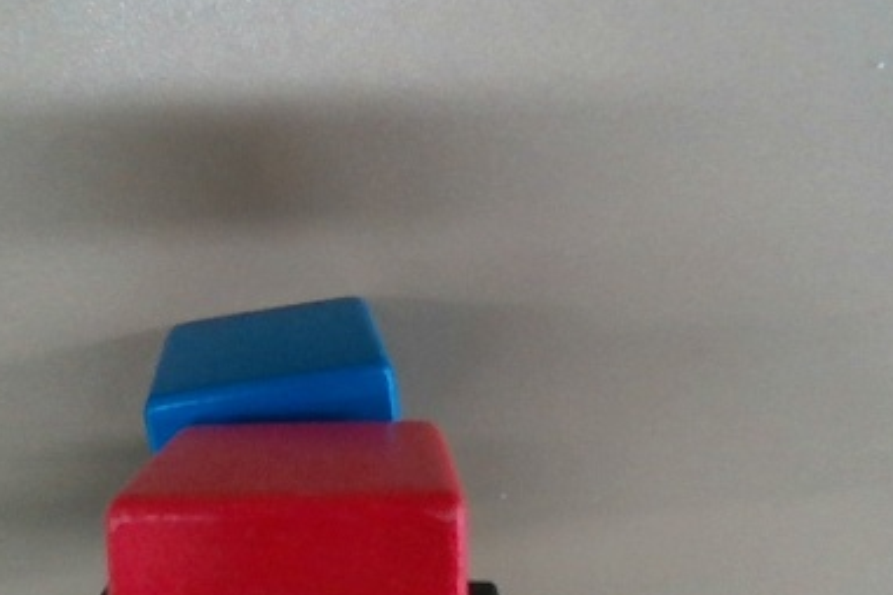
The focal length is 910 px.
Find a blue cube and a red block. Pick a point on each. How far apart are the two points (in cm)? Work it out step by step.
Blue cube: at (298, 361), depth ≈ 18.6 cm
Red block: at (287, 561), depth ≈ 12.5 cm
Difference across the image ≈ 2.3 cm
Depth difference = 18.6 − 12.5 = 6.1 cm
Straight-line distance = √(difference across the image² + depth difference²) = √(2.3² + 6.1²) = 6.5 cm
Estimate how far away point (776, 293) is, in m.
0.235
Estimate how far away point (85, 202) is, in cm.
21.0
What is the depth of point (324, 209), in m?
0.216
